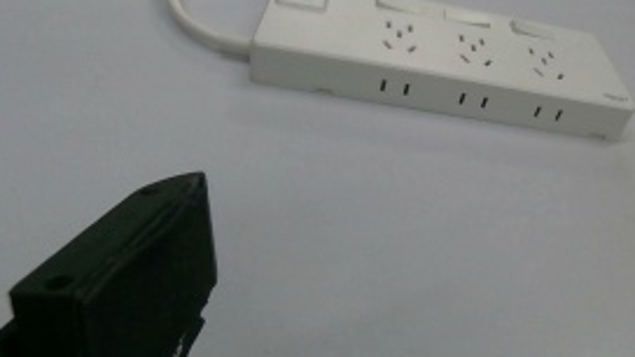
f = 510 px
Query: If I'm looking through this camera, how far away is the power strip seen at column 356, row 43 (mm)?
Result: Looks like 276mm.
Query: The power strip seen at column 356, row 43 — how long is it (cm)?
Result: close to 21.3cm
